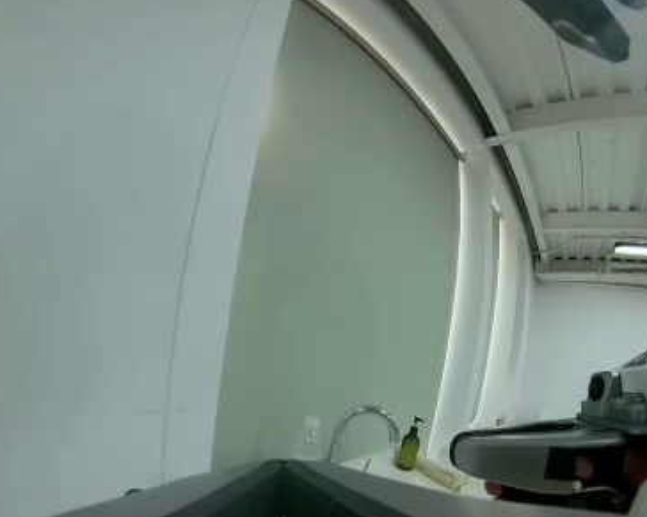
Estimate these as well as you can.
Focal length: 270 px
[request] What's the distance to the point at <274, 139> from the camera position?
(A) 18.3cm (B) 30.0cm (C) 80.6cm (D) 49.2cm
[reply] C
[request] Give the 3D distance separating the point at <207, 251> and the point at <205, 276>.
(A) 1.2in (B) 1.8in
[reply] B
